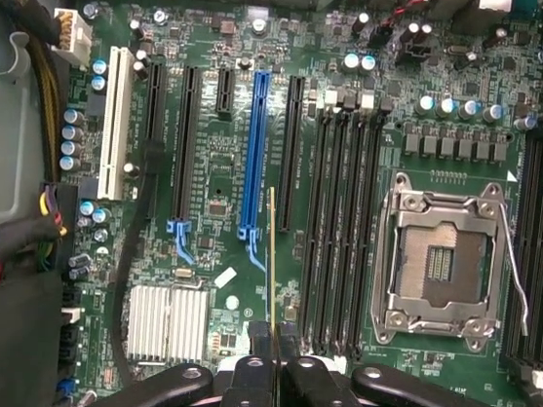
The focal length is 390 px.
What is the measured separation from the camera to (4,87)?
182 millimetres

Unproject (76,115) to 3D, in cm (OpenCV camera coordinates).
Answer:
(-11.3, -5.1, 21.8)

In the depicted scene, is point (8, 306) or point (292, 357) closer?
point (292, 357)

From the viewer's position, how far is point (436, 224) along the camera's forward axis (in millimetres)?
228

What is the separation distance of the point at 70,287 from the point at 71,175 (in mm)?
68

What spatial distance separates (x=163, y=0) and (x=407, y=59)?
5.83 inches

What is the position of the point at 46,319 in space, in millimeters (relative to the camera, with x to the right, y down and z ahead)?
(-114, 59, 187)

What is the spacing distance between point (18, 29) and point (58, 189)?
0.263 feet

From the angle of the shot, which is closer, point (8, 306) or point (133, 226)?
point (8, 306)

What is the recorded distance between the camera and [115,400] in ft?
0.275

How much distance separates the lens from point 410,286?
9.06 inches

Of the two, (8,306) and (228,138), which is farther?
(228,138)

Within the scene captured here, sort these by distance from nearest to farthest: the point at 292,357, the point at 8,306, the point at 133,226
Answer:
the point at 292,357 → the point at 8,306 → the point at 133,226

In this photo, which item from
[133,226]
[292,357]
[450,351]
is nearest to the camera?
[292,357]

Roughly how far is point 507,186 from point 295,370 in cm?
19.6

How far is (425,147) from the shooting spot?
0.745ft

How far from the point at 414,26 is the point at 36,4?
192mm

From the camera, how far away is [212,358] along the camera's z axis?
228mm

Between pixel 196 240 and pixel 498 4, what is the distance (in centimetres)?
20.8

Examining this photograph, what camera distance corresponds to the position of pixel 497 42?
0.231 m

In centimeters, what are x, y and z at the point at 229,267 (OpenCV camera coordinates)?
(-2.5, 3.8, 22.9)

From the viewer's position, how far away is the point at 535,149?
0.233 meters

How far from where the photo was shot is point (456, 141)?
9.10 inches
